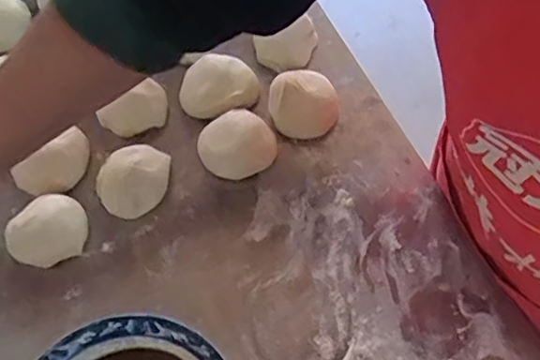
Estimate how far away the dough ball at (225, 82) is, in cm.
60.4
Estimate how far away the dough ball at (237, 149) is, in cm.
57.4
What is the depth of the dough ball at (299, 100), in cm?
58.4
